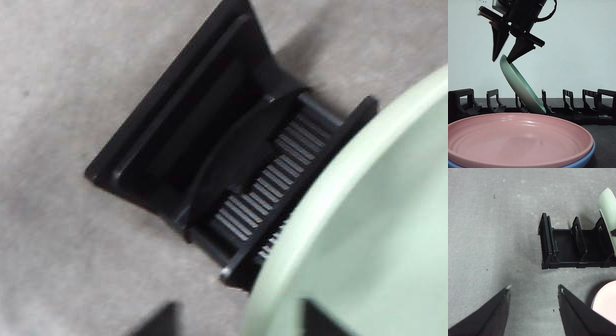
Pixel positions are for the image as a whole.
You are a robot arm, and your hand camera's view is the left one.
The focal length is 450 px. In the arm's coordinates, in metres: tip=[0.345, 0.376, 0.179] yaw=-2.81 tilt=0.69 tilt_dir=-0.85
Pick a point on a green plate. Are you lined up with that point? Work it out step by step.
Green plate: pixel (409, 269)
Spot straight below the gripper: (310, 321)
Gap right in the picture: about 0.047 m
Gap up in the picture: about 0.018 m
Picture right, in the arm's axes = (cos(yaw), sin(yaw)) = (cos(-2.81), sin(-2.81)) = (-0.946, -0.326)
Picture up, in the arm's axes = (-sin(yaw), cos(yaw)) = (0.326, -0.946)
Move = gap right * picture right + gap up * picture up = 0.047 * (-0.946, -0.326) + 0.018 * (0.326, -0.946) = (-0.039, -0.032) m
Goal = tip + move = (0.345, 0.376) + (-0.039, -0.032) = (0.306, 0.344) m
Length of the move = sqrt((-0.039)^2 + (-0.032)^2) = 0.050 m
Lined up (within 0.02 m)? 0.050 >= 0.02, so no
